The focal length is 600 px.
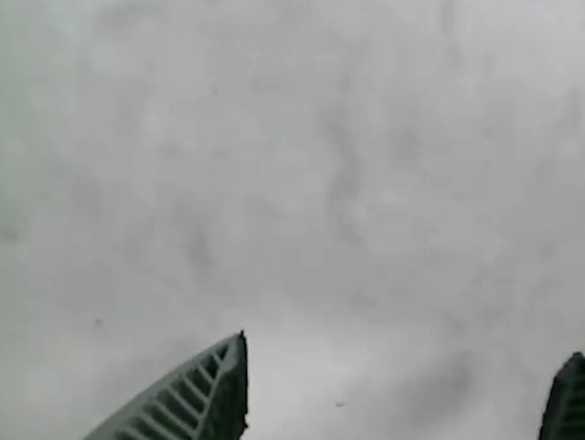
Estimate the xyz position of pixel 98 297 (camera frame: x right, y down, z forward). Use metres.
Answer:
(-0.046, 0.018, 0.140)

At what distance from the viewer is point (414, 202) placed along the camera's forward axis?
0.440 feet

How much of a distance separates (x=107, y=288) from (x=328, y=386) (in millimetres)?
57

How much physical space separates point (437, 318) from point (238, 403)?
0.052 meters

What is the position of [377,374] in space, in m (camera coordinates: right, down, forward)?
(0.020, 0.037, 0.141)

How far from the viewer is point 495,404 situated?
14.1 cm

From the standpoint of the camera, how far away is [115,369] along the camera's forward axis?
14.3 centimetres

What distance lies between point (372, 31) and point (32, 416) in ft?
0.398

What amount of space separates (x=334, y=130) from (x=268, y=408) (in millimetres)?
68

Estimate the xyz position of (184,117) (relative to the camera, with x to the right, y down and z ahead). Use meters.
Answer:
(-0.024, -0.023, 0.133)

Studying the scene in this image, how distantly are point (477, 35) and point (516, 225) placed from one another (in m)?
0.042

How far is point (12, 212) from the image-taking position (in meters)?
0.138

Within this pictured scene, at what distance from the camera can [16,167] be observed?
0.448 ft

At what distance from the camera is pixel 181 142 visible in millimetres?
134

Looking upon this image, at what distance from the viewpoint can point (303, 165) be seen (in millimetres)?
134

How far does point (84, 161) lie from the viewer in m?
0.136

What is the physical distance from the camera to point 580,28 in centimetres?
12.7

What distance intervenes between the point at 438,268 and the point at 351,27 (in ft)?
0.184
